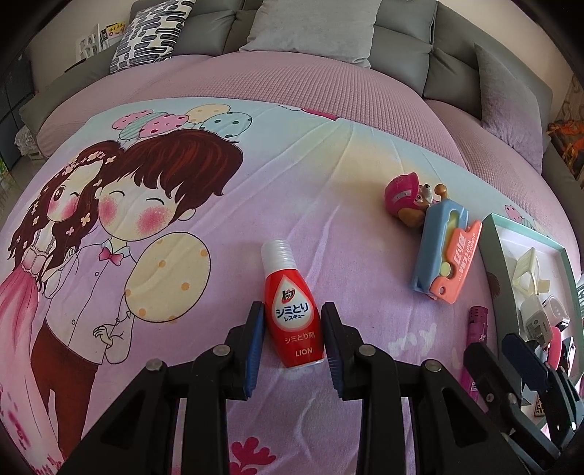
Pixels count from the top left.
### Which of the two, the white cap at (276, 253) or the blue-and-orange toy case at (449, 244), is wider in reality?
the blue-and-orange toy case

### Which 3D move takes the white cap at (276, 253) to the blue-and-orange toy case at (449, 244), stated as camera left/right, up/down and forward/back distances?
right: 11.7 cm; up: 0.5 cm; back: 0.4 cm

